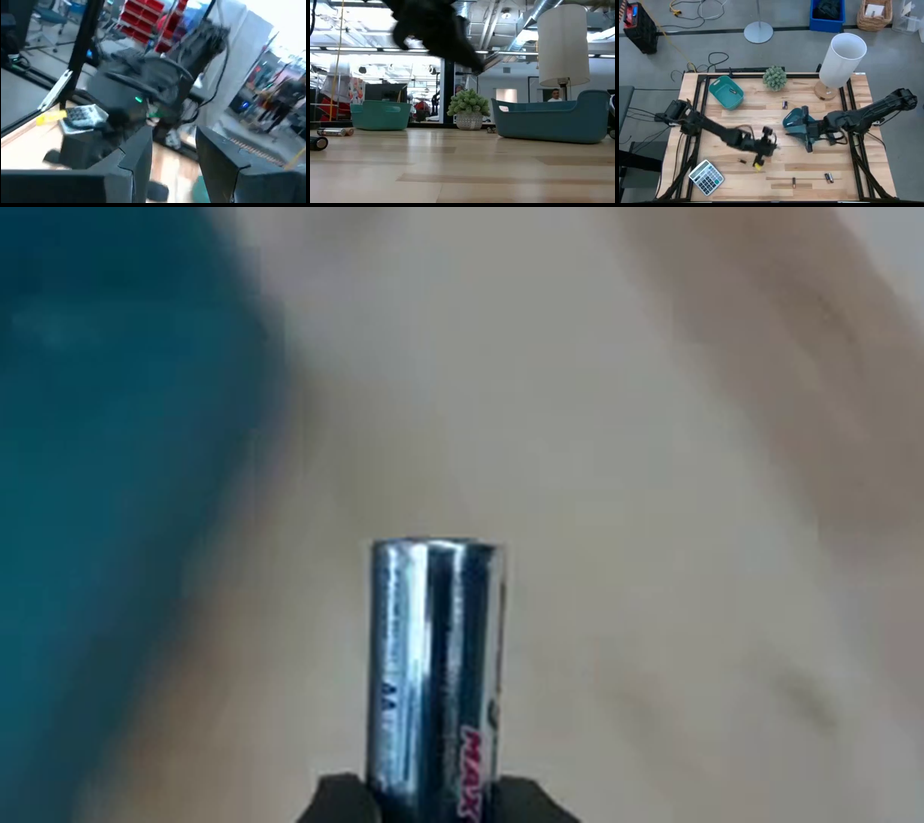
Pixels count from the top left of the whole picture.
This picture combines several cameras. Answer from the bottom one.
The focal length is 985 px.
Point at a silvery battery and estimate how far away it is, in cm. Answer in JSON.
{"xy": [431, 678], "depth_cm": 9.6}
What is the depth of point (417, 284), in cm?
26.4
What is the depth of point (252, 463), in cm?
26.3
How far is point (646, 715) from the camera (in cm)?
19.9
